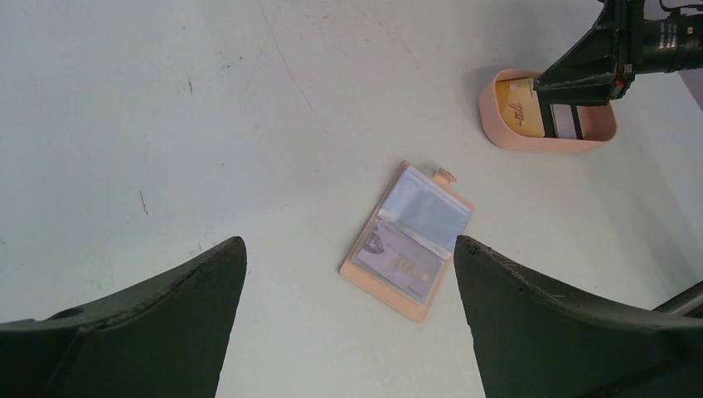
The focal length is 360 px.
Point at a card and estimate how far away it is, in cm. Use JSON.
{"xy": [399, 259], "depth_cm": 38.6}
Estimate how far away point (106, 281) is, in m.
0.322
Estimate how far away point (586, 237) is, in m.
0.468
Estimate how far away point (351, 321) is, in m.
0.364
